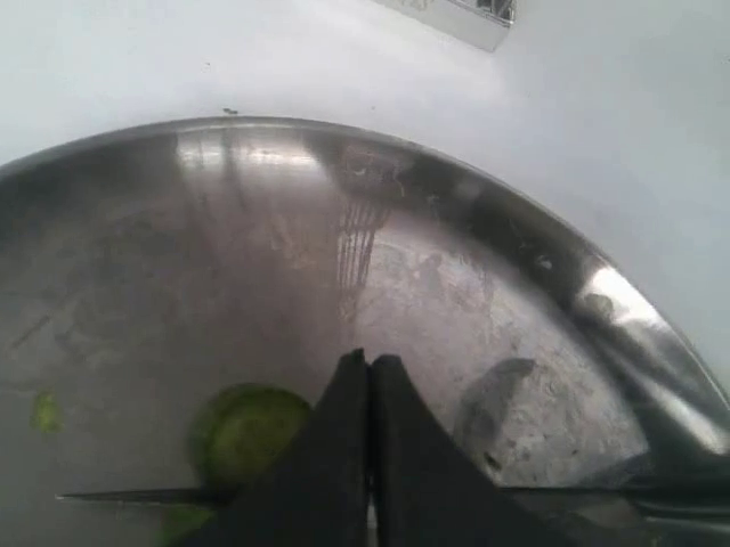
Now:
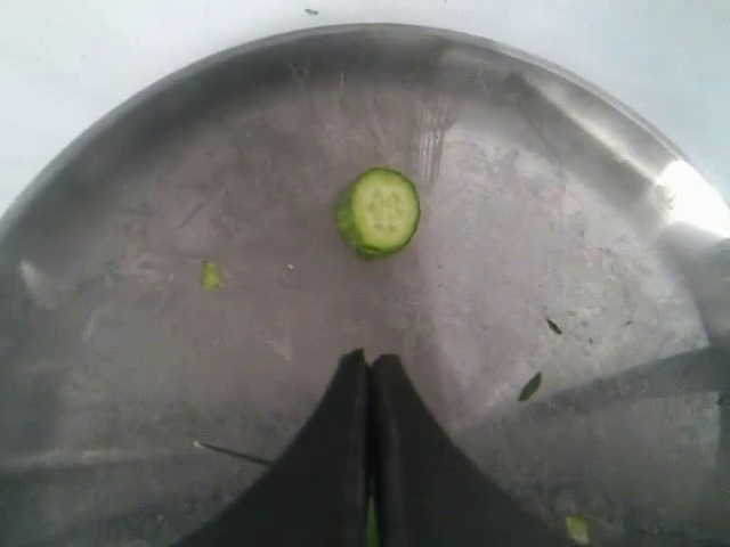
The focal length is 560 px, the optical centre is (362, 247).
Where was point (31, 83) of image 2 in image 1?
out of view
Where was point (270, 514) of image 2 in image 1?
on the gripper
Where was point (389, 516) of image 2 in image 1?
on the gripper
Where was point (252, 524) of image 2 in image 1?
on the gripper
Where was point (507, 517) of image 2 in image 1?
on the gripper
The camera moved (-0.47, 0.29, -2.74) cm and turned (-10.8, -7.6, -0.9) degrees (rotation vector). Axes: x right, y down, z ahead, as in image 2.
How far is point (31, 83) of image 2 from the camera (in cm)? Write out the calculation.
Match in image 1: out of view, so can't triangulate
Depth ≈ 16.2 cm
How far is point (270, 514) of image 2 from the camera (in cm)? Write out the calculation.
Match in image 1: it moves with the camera, so can't triangulate
Depth ≈ 6.5 cm
